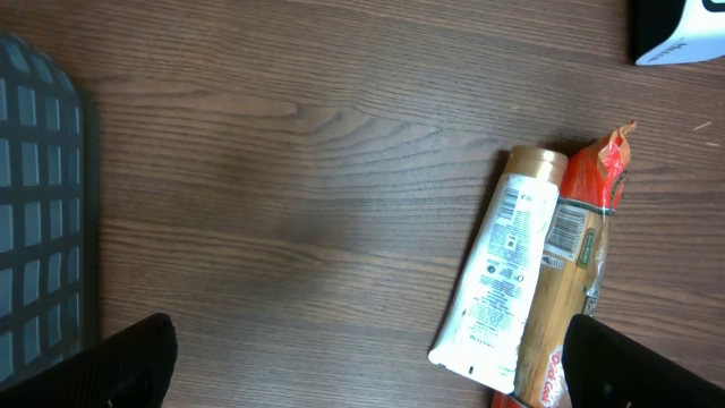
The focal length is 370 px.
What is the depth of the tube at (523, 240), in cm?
32.4
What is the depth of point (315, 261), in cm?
33.6
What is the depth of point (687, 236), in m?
0.366
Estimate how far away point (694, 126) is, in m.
0.359
